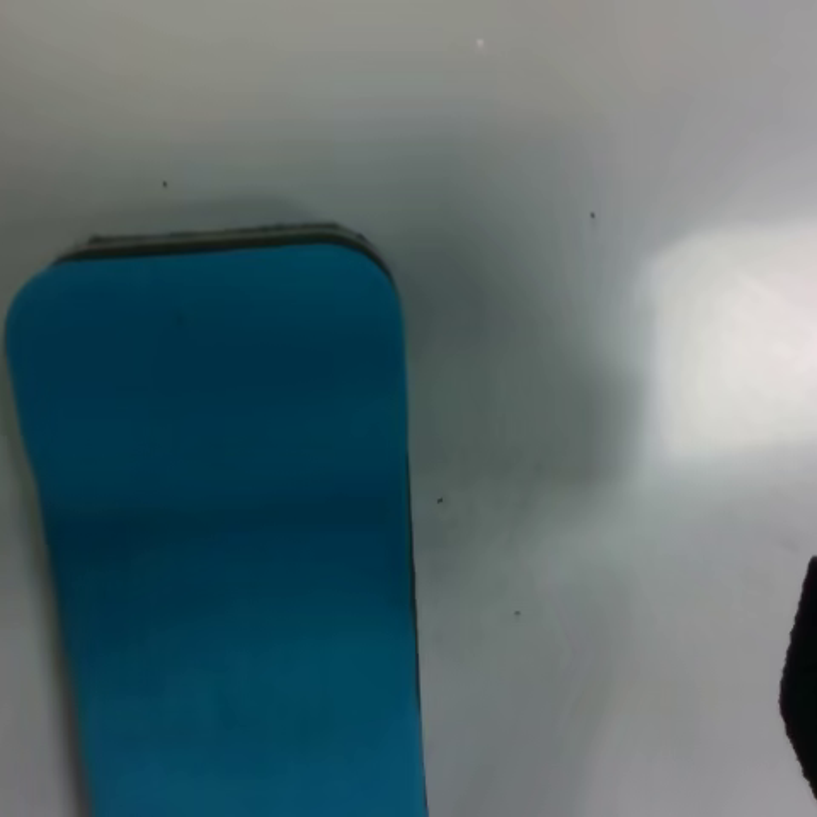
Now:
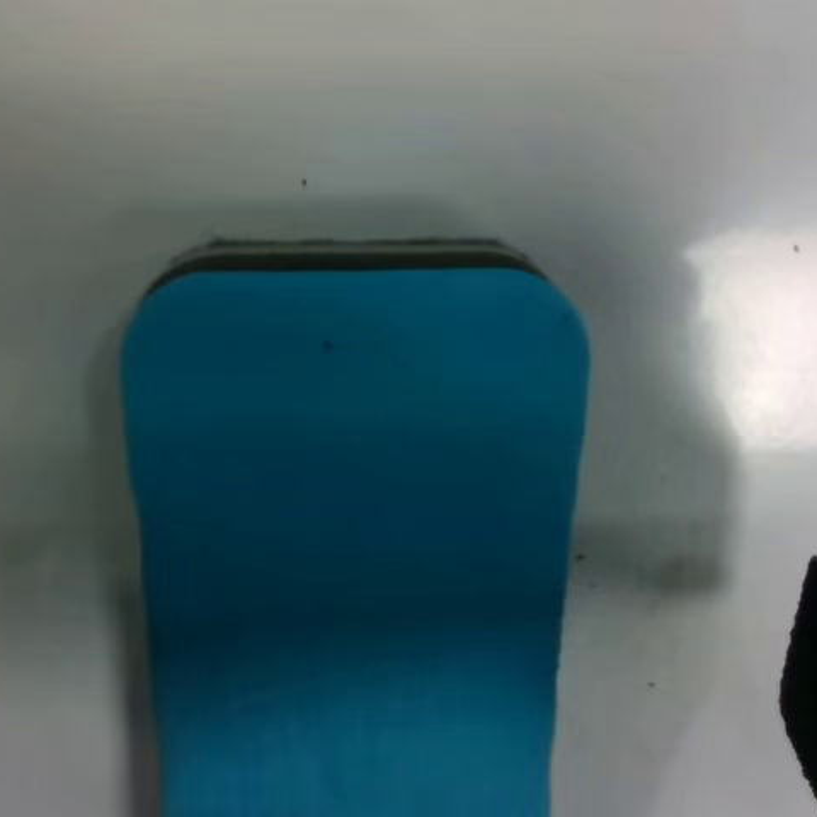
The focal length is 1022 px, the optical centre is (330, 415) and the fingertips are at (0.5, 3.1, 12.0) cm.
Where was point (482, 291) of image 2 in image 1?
[315, 269]
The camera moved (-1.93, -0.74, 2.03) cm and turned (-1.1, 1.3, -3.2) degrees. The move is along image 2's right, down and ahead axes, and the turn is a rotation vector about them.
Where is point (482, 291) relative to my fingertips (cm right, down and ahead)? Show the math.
In image 1: (315, 269)
Lens distortion: small
Corrected for the turn = (315, 269) rotated by (1.1, -1.3, 3.2) degrees = (300, 248)
Shift in x = 300 - 482 = -182 px
Pixels from centre = 300 - 330 = -30 px
Depth = (focal length * move right - pixels from centre * move ahead) / shift = (1022 * (-1.93) - (-30) * 2.03) / (-182) = (-1972.46 - (-60.9)) / (-182) = -1911.56 / (-182) = 10.5 cm
Right of the camera = (x - centre x) * depth / focal length = (482 - 330) * 10.5 / 1022 = 1.6 cm
Down from the camera = (y - centre y) * depth / focal length = (291 - 415) * 10.5 / 1022 = -1.3 cm
Offset = (right, down, depth) - fingertips = (1.6, -1.3, 10.5) - (0.5, 3.1, 12.0) = (1.1, -4.4, -1.5) cm
Is that point where the fingertips would close? no
